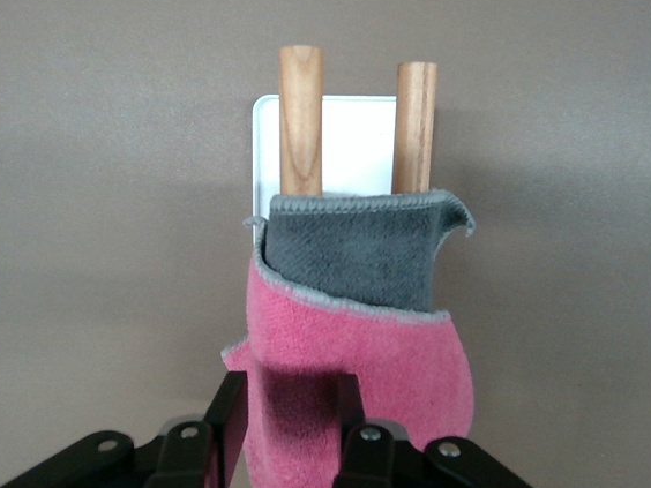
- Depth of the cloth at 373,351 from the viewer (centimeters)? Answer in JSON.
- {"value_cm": 17.1}
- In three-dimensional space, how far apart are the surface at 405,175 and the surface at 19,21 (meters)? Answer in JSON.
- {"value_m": 0.252}
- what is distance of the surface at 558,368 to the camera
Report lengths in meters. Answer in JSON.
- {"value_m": 0.299}
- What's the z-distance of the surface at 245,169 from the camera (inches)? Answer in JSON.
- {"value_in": 10.9}
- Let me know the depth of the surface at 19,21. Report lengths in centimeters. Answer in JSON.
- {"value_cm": 26.0}
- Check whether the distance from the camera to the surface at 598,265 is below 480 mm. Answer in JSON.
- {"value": true}
